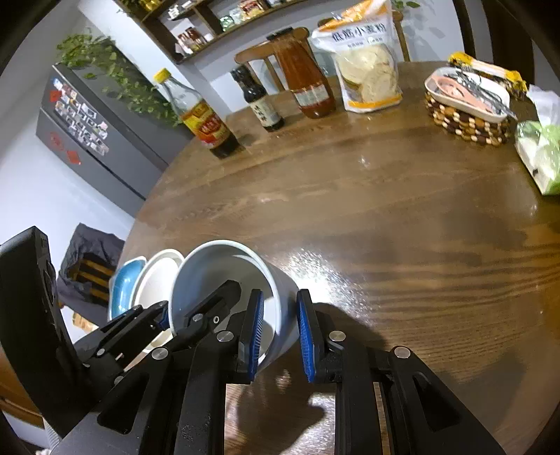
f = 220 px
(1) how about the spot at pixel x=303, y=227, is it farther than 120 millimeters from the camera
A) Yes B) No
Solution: A
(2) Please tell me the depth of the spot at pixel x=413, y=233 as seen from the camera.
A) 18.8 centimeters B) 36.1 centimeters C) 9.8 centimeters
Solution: A
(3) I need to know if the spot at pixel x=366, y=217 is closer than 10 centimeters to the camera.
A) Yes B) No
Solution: B
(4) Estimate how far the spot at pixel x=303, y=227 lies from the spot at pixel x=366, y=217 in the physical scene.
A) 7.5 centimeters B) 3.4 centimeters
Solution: A
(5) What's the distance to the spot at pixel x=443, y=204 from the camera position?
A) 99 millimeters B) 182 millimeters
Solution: B
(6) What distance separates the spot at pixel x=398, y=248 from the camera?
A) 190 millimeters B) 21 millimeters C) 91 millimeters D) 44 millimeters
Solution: A
